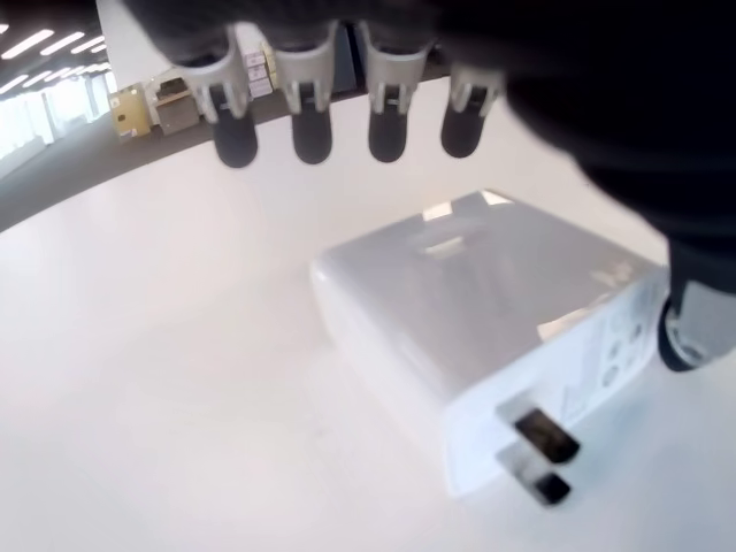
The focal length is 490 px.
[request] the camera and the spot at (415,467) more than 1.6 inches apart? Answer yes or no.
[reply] Yes
